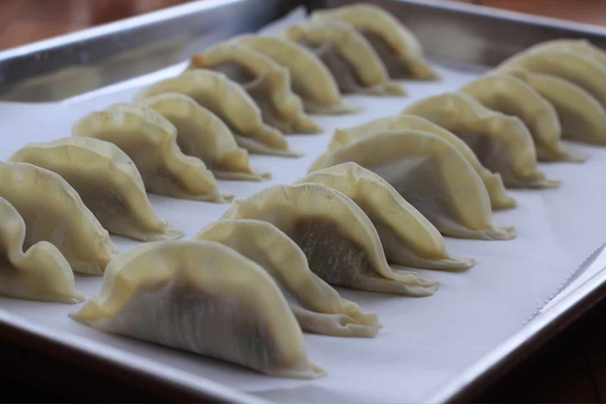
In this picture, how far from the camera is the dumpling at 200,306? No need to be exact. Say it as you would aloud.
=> forty-four centimetres
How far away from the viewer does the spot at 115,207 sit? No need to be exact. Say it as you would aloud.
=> fifty-four centimetres
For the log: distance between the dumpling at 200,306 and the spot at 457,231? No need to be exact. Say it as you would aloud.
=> sixteen centimetres
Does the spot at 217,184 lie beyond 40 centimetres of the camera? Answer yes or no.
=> yes
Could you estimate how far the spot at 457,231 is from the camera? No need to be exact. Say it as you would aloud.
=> fifty-six centimetres
